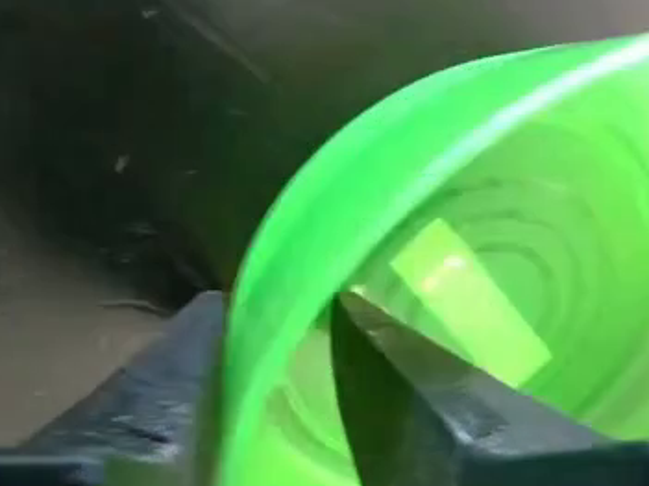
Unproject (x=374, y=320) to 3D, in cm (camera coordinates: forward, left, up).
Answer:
(9.3, -0.7, -1.2)

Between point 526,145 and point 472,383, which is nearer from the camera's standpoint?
point 472,383

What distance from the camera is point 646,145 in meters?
0.118

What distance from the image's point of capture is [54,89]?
0.287 ft

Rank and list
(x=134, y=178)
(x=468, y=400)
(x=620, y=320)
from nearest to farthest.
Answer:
(x=468, y=400) < (x=134, y=178) < (x=620, y=320)

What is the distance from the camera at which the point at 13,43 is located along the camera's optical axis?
0.083 m

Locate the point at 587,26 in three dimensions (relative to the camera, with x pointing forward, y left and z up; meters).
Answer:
(0.110, -0.045, 0.038)

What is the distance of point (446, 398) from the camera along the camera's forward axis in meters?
0.070

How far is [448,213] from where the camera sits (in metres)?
0.114

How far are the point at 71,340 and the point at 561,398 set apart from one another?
0.331 feet

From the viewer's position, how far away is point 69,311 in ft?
0.334

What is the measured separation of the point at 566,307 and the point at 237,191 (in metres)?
0.073

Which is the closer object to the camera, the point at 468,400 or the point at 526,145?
the point at 468,400

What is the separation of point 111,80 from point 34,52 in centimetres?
1.2

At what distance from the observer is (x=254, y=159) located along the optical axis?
0.334ft

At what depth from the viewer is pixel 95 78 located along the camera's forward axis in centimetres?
8.9

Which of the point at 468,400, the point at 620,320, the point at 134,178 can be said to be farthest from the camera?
the point at 620,320

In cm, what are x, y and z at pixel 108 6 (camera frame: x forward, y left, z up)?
(8.6, 3.3, 3.6)

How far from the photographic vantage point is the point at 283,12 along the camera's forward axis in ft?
0.306

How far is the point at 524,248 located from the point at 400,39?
0.048m

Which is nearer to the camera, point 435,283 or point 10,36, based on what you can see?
point 10,36

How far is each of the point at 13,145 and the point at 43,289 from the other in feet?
0.084

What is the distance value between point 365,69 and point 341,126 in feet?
0.033
